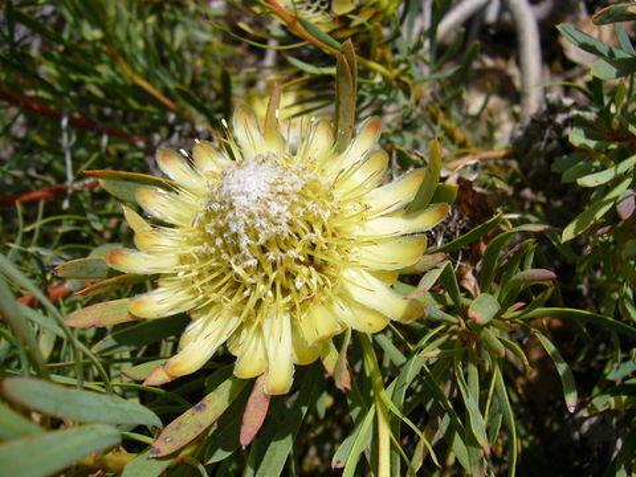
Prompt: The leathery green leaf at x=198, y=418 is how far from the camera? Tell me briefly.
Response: In camera coordinates, the leathery green leaf at x=198, y=418 has a depth of 10.9 centimeters.

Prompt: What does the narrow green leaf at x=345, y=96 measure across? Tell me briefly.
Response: Side to side, the width of the narrow green leaf at x=345, y=96 is about 0.3 centimeters.

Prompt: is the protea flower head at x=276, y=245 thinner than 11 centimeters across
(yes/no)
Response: Yes

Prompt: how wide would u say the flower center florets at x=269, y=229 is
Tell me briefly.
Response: The flower center florets at x=269, y=229 has a width of 2.2 centimeters.

